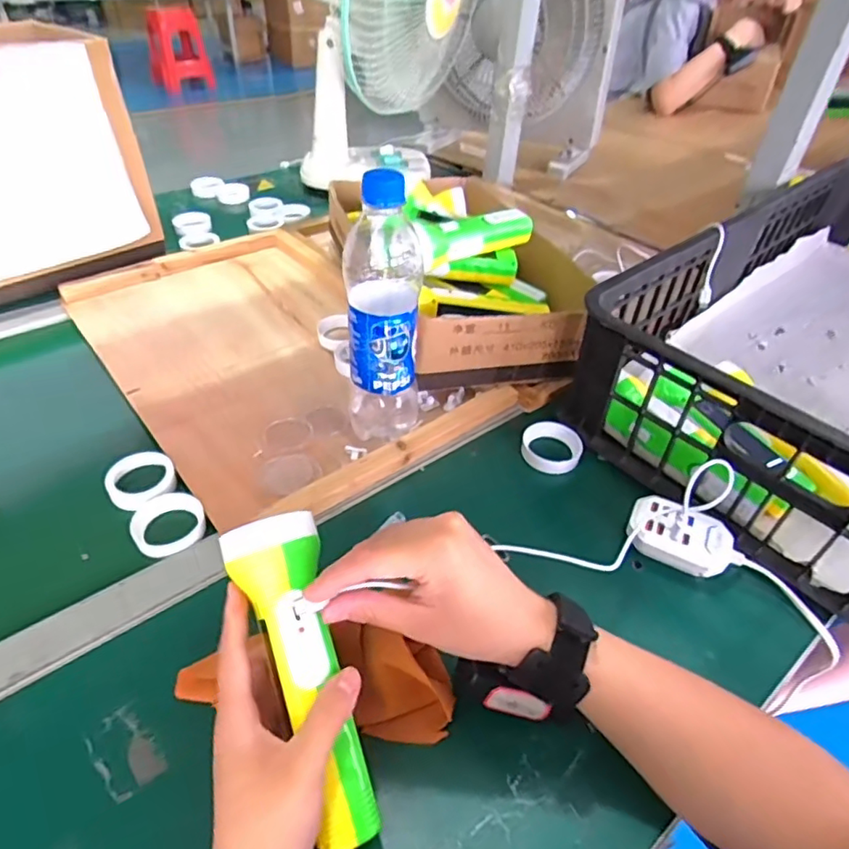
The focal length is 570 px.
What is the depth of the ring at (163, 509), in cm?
46.4
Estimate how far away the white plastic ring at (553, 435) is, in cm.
54.1
